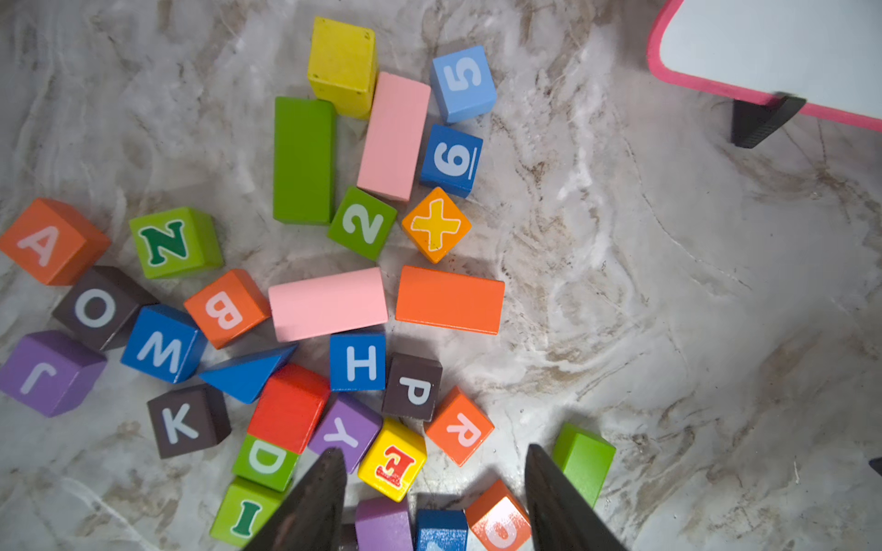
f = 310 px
**To pick up the plain green bar seen at column 304, row 117, how wide is it across?**
about 1.2 inches

**To pick up the pink bar seen at column 399, row 109, how wide is it across?**
about 1.1 inches

**I'd like the real length of the pink bar seen at column 399, row 109, please.**
about 2.4 inches

